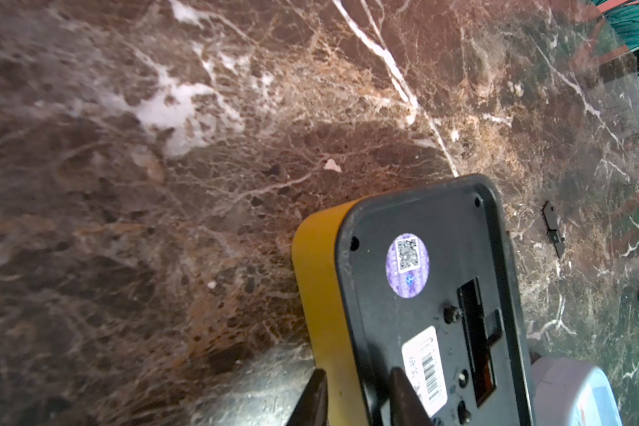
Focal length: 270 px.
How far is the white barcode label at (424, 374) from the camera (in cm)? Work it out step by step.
Real size ≈ 3.2 cm
Edges: (417, 335), (432, 415)
Size in the image = √((432 − 417)² + (415 − 335)²) = 81 px
Depth = focal length × real size / size in the image = 270 × 3.2 / 81 = 10.7 cm
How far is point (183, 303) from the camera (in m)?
0.094
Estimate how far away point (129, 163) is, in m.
0.087
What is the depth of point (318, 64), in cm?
12.8
